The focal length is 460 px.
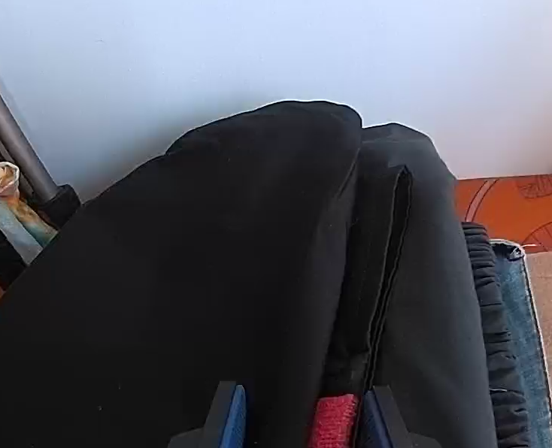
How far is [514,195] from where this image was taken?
1.038 ft

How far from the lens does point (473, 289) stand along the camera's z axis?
0.465ft

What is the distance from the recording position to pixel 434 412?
0.110 metres

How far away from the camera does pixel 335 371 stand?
0.410 ft

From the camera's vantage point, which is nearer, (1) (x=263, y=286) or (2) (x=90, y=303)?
(1) (x=263, y=286)

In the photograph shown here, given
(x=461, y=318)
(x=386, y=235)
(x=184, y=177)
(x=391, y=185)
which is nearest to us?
(x=461, y=318)

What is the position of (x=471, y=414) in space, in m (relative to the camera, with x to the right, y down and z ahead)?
(0.052, 0.049, 0.107)

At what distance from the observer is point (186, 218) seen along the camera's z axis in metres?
0.206

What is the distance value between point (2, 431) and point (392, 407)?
0.465 feet

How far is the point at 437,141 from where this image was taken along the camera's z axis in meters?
0.315

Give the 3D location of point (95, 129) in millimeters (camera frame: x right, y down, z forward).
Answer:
(-132, -71, 317)

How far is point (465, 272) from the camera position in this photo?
14.6cm

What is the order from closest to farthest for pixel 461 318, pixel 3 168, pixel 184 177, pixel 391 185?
pixel 461 318, pixel 391 185, pixel 184 177, pixel 3 168

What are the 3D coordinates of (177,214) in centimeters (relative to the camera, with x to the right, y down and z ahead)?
(-4.5, -0.5, 21.0)

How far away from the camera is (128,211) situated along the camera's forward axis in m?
0.229

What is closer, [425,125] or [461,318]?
[461,318]

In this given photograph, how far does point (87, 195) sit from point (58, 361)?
22.0cm

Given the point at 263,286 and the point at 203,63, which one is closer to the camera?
the point at 263,286

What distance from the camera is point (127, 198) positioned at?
9.41 inches

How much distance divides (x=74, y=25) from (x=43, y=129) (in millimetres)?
90

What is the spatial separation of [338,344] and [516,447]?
0.206 ft

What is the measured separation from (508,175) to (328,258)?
0.241 metres

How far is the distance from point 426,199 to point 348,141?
49mm
